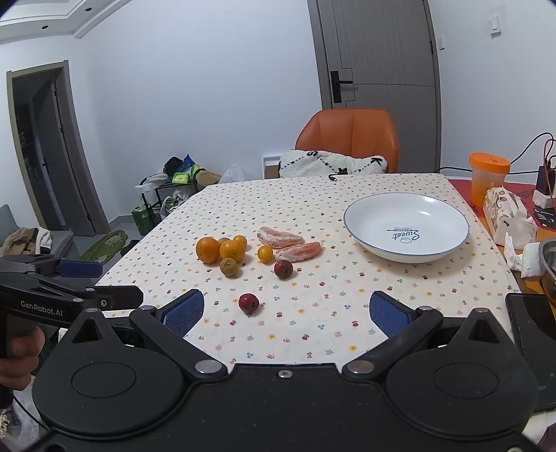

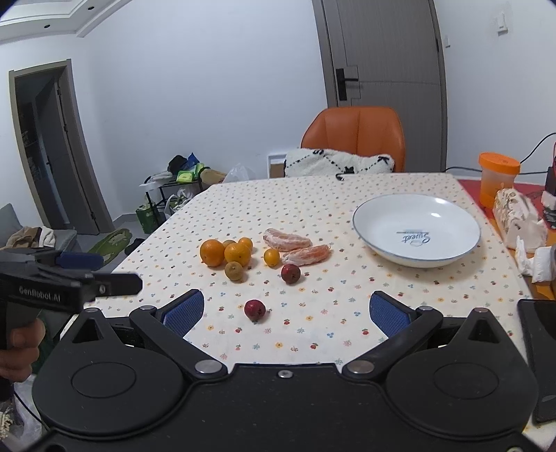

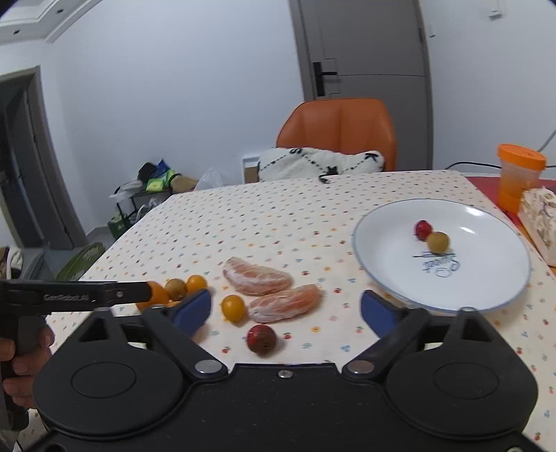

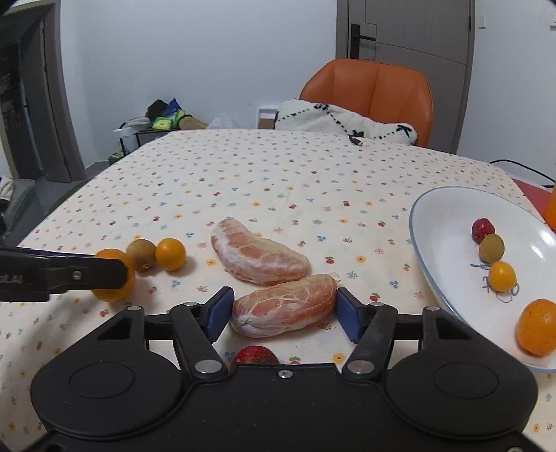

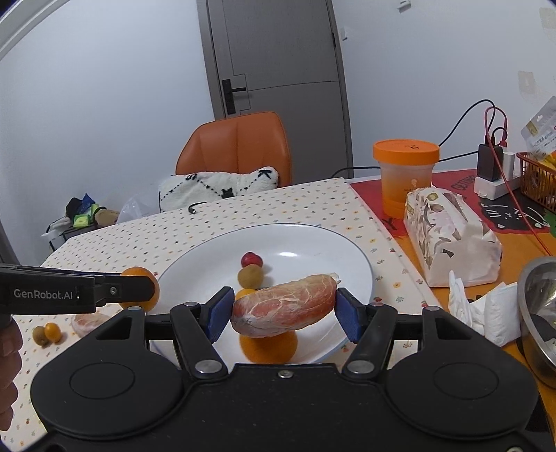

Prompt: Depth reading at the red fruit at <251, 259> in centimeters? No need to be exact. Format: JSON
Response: {"result_cm": 28}

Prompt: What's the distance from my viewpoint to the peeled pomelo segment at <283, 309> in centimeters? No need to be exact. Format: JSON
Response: {"result_cm": 12}

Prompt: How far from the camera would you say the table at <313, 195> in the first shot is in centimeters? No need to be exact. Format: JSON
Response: {"result_cm": 60}

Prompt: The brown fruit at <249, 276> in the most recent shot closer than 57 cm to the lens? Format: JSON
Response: {"result": true}

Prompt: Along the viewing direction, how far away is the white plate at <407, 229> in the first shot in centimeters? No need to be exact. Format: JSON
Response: {"result_cm": 40}

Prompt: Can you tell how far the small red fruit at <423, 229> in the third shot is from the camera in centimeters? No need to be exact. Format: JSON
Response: {"result_cm": 29}

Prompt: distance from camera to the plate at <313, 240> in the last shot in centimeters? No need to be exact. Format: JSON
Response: {"result_cm": 28}

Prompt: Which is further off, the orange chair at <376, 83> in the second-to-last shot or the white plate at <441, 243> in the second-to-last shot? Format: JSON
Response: {"result": "orange chair"}

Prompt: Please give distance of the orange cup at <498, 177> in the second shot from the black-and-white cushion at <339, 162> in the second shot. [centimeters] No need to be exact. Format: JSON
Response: {"result_cm": 67}

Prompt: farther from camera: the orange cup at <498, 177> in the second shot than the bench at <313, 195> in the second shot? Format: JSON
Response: {"result": false}

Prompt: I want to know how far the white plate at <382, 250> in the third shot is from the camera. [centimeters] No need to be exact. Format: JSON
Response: {"result_cm": 29}

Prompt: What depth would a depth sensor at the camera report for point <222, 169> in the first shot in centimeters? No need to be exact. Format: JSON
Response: {"result_cm": 207}

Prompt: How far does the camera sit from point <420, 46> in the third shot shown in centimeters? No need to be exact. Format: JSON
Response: {"result_cm": 123}

